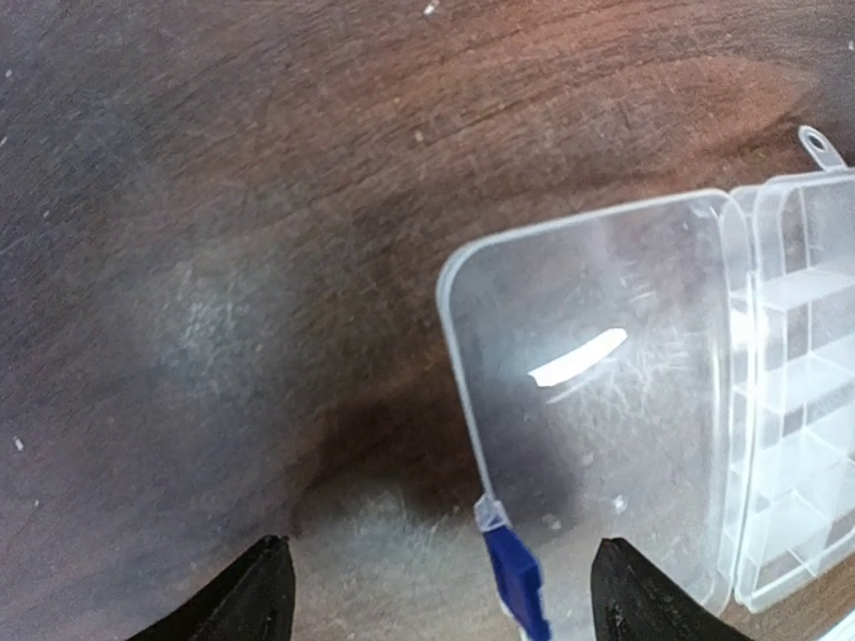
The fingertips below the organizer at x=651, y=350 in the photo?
yes

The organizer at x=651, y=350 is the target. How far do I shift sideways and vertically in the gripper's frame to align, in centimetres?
5 to the right, 4 up

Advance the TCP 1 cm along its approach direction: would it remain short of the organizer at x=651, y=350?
yes

